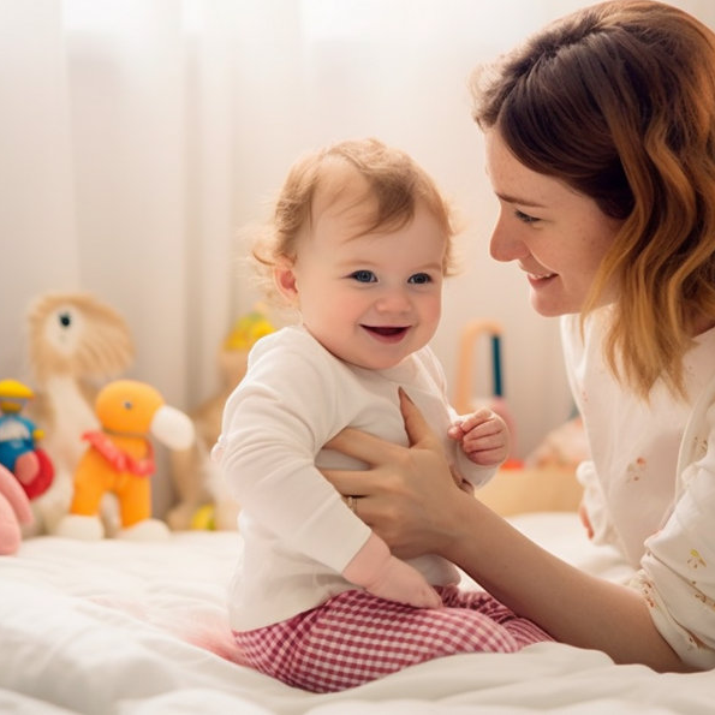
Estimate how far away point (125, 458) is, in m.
2.13
